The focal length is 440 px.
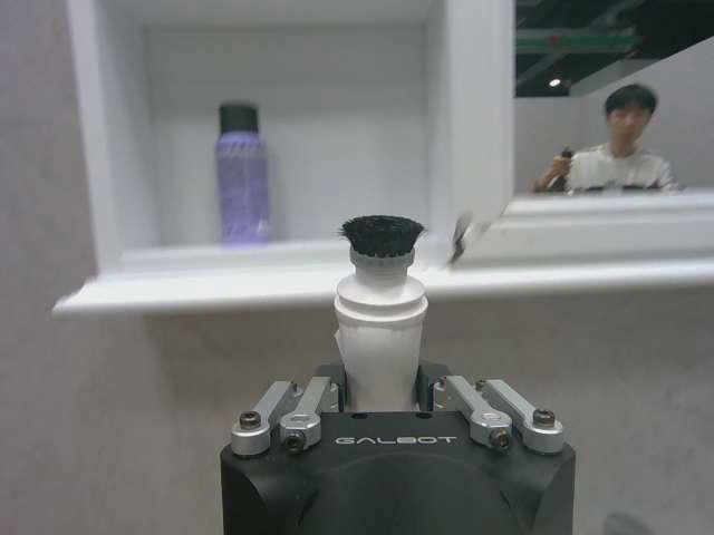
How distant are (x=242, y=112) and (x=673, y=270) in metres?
0.38

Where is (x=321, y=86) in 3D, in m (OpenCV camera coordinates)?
(-0.037, -0.179, 0.414)

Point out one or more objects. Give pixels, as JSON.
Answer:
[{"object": "white bottle", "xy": [380, 318]}]

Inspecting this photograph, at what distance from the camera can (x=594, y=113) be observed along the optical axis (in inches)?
15.95

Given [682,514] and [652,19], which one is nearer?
[652,19]

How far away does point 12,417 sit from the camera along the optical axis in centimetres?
44.4

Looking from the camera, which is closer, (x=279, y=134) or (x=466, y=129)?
(x=466, y=129)

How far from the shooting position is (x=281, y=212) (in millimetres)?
427

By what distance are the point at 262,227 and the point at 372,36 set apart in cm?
20.7

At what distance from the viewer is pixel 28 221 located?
42.1 centimetres

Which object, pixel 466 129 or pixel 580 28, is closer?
pixel 466 129

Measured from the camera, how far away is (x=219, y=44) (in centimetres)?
40.1

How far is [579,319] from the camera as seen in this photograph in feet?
1.56

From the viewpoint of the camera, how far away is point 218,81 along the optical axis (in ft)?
1.33

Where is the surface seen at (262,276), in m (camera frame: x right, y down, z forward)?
(-0.077, 0.003, 0.344)

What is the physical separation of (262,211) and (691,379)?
51.5cm

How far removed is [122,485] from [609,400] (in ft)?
1.80

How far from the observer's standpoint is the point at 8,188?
0.42 m
